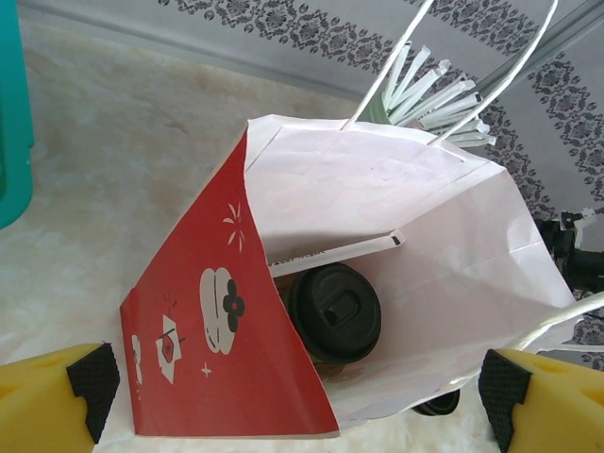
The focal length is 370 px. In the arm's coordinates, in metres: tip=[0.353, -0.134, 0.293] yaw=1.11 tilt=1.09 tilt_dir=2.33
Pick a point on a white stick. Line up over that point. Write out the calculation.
White stick: at (406, 35)
Spot straight below the gripper: (108, 417)
Error right in the picture ≈ 0.033 m
Error up in the picture ≈ 0.129 m
Picture right, in the arm's axes = (cos(yaw), sin(yaw)) = (cos(1.11), sin(1.11)) = (0.445, 0.896)
Picture up, in the arm's axes = (-sin(yaw), cos(yaw)) = (-0.896, 0.445)
Move = error right × picture right + error up × picture up = 0.033 × (0.445, 0.896) + 0.129 × (-0.896, 0.445) = (-0.101, 0.087) m
New position = tip + move = (0.353, -0.134) + (-0.101, 0.087) = (0.252, -0.047) m
Length of the move = √((-0.101)² + 0.087²) = 0.133 m
Lined up before moving (within 0.02 m)? 0.133 ≥ 0.02, so no
